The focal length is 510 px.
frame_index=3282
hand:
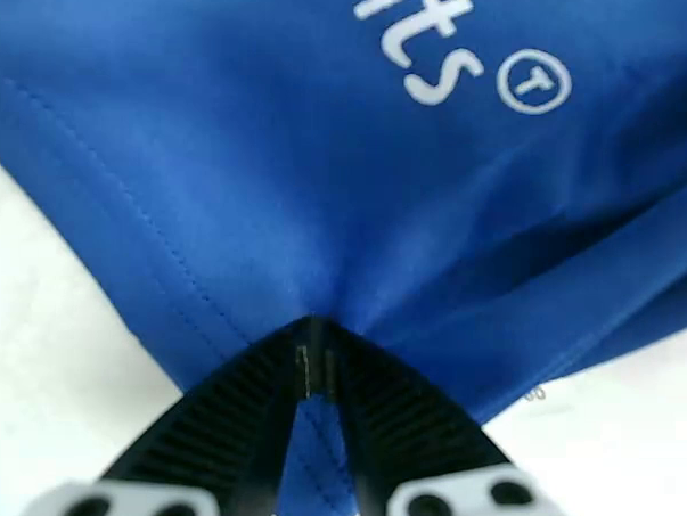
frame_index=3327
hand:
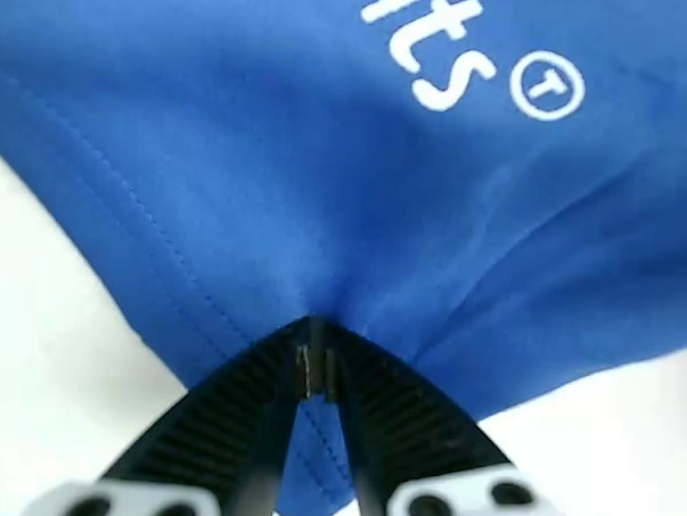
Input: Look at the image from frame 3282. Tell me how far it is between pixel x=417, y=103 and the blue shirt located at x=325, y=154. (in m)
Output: 0.026
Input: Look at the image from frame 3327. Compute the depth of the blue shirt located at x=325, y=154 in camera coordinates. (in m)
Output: 0.125
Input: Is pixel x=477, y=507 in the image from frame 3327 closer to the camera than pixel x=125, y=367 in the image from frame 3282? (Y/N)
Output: Y
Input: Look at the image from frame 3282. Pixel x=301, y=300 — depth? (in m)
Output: 0.132
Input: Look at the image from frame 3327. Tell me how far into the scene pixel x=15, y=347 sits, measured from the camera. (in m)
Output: 0.124
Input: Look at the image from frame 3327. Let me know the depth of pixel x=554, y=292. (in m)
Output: 0.129
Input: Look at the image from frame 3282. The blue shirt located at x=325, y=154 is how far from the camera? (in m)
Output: 0.128
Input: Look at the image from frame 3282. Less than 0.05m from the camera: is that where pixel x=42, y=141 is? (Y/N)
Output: N
